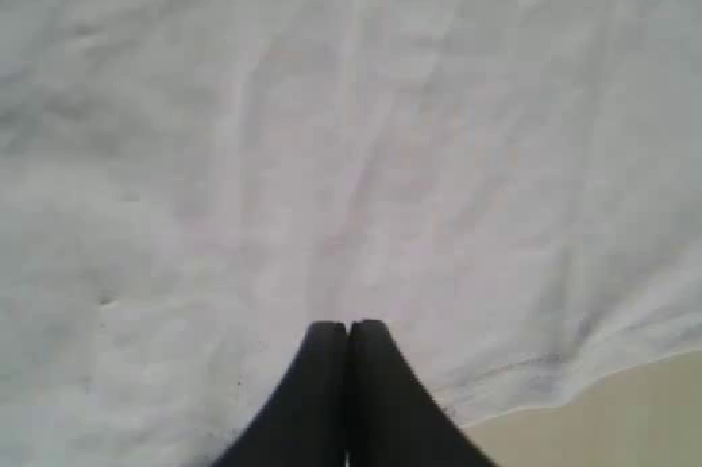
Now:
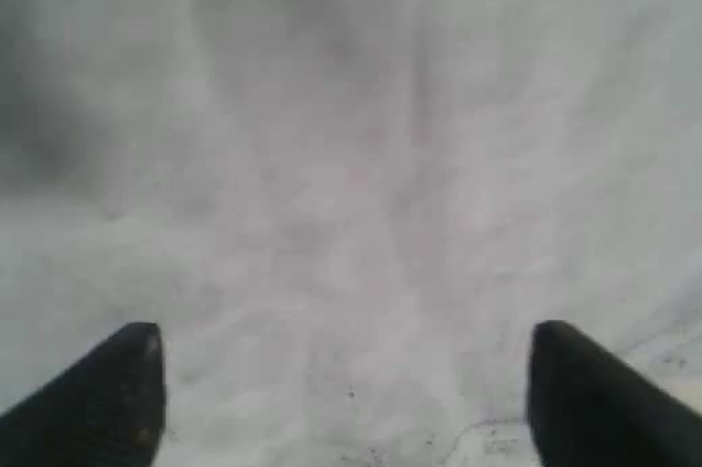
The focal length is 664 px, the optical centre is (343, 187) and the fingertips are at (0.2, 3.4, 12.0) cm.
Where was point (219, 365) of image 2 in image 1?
[149, 336]
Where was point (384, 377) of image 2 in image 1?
[265, 373]
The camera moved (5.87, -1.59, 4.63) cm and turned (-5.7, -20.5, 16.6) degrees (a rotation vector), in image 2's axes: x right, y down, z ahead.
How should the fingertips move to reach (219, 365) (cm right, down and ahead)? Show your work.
Match in image 1: (149, 336)
Lens distortion: small
With the camera's turn undone = (149, 336) rotated by (5.7, 20.5, -16.6) degrees = (429, 278)
Shift in x = 429 - 219 = 210 px
Pixels from centre = 429 - 343 = 86 px
Depth = (focal length × move right - pixels from centre × move ahead) / shift = (664 × 5.87 - 86 × 4.63) / 210 = (3897.68 - 398.18) / 210 = 3499.5 / 210 = 16.7 cm
Right of the camera = (x - centre x) × depth / focal length = (219 - 343) × 16.7 / 664 = -3.1 cm
Down from the camera = (y - centre y) × depth / focal length = (365 - 187) × 16.7 / 664 = 4.5 cm
Offset = (right, down, depth) - fingertips = (-3.1, 4.5, 16.7) - (0.2, 3.4, 12.0) = (-3.3, 1.1, 4.7) cm
Is that point where the fingertips would close? no
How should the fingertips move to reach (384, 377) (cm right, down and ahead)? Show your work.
Match in image 1: (265, 373)
Lens distortion: small
With the camera's turn undone = (265, 373) rotated by (5.7, 20.5, -16.6) degrees = (550, 289)
Shift in x = 550 - 384 = 166 px
Pixels from centre = 550 - 343 = 207 px
Depth = (focal length × move right - pixels from centre × move ahead) / shift = (664 × 5.87 - 207 × 4.63) / 166 = (3897.68 - 958.41) / 166 = 2939.27 / 166 = 17.7 cm
Right of the camera = (x - centre x) × depth / focal length = (384 - 343) × 17.7 / 664 = 1.1 cm
Down from the camera = (y - centre y) × depth / focal length = (377 - 187) × 17.7 / 664 = 5.1 cm
Offset = (right, down, depth) - fingertips = (1.1, 5.1, 17.7) - (0.2, 3.4, 12.0) = (0.9, 1.7, 5.7) cm
Is that point where the fingertips would close? no
